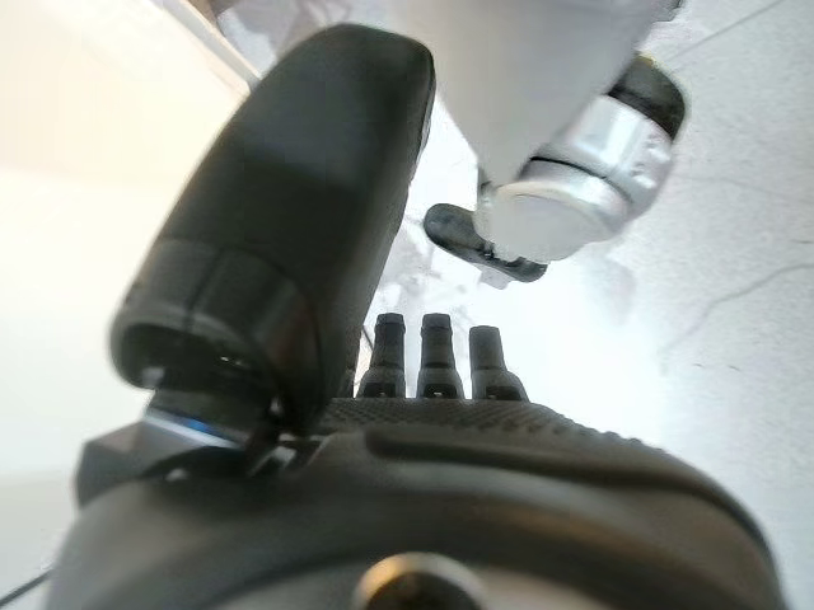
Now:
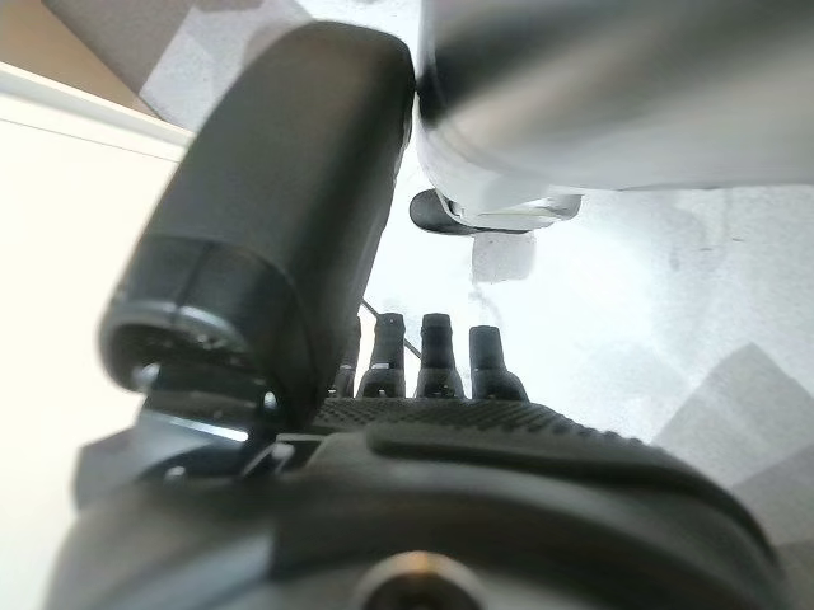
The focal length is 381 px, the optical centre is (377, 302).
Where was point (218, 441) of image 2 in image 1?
moved
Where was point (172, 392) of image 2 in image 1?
on the gripper
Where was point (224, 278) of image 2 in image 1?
moved
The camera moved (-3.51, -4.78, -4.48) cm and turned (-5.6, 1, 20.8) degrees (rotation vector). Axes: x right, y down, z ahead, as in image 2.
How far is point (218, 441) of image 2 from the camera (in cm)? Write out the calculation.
Match in image 1: it moved, so can't triangulate
Depth by eye ~ 5.5 cm
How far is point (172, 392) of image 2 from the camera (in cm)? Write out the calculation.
Match in image 1: it moves with the camera, so can't triangulate
Depth by eye ~ 5.7 cm
